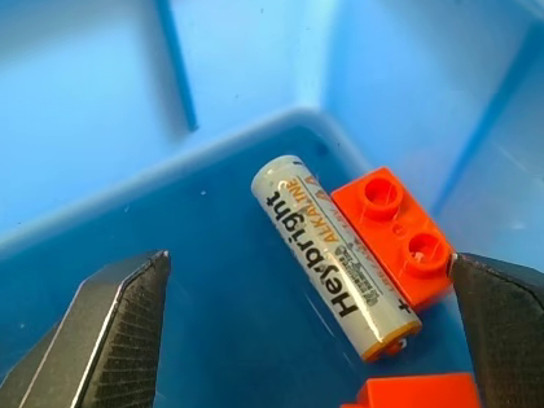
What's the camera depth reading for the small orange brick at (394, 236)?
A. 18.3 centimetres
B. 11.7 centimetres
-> B.
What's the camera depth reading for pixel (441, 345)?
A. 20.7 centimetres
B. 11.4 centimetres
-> B.
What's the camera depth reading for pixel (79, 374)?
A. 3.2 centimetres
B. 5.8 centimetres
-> B.
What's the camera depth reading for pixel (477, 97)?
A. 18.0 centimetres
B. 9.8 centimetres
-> B.
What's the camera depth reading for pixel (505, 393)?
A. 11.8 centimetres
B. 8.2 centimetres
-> B.
